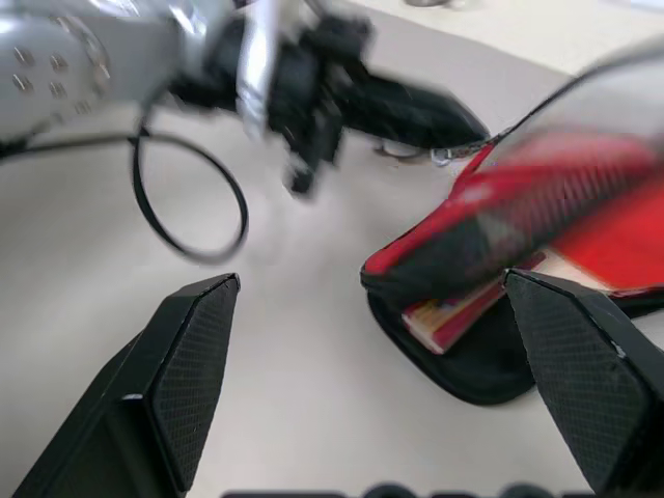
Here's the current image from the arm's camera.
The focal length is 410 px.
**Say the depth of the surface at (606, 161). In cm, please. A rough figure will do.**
About 17 cm.

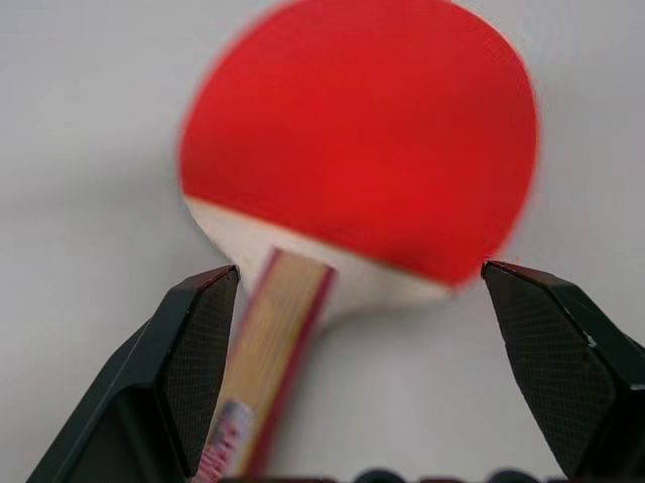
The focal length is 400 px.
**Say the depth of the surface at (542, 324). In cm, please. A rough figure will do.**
About 8 cm.

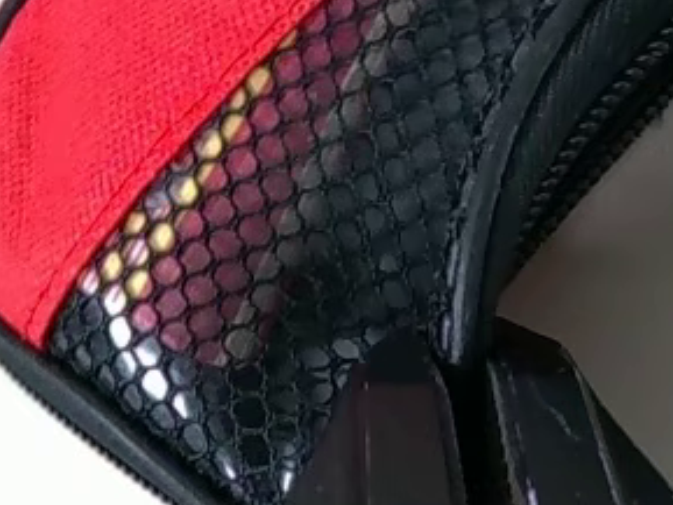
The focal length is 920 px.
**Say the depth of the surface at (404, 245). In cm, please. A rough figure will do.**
About 10 cm.

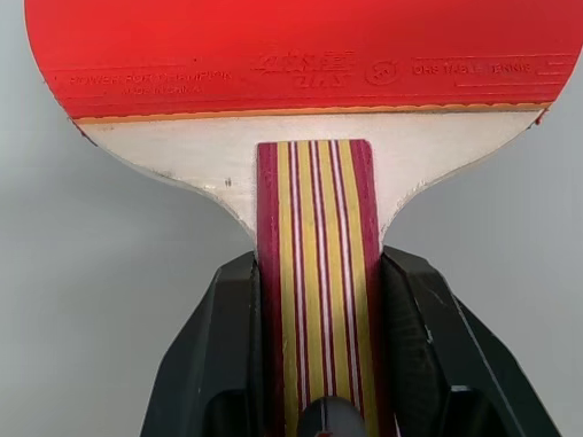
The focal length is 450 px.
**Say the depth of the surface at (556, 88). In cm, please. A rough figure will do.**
About 11 cm.

